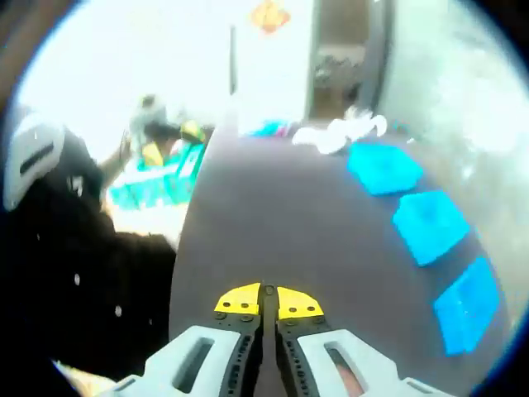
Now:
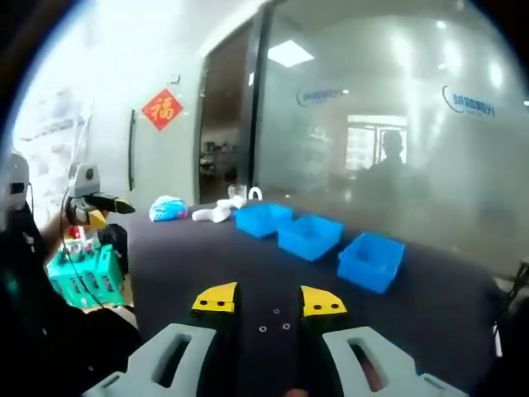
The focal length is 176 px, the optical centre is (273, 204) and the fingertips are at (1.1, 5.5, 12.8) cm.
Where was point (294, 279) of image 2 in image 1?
[393, 278]
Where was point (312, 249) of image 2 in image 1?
[424, 244]
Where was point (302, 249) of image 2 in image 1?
[414, 238]
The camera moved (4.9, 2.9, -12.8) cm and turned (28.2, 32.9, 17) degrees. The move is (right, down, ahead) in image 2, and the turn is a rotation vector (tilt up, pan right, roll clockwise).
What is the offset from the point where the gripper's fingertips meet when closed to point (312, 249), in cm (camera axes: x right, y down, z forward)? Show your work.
Same point in image 1: (424, 244)
Lens distortion: too large to triangulate
Depth ≈ 36.9 cm
Right of the camera ≈ 8.5 cm
Down from the camera ≈ 9.8 cm
Offset = (right, down, depth) − fingertips = (8.5, 9.8, 36.9) − (1.1, 5.5, 12.8) = (7.4, 4.3, 24.1) cm
Between the fingers? no
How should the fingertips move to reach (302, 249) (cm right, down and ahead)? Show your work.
Same point in image 1: (414, 238)
Lens distortion: too large to triangulate
Depth ≈ 38.8 cm
Right of the camera ≈ 6.6 cm
Down from the camera ≈ 10.2 cm
Offset = (right, down, depth) − fingertips = (6.6, 10.2, 38.8) − (1.1, 5.5, 12.8) = (5.5, 4.7, 26.0) cm
Between the fingers? no
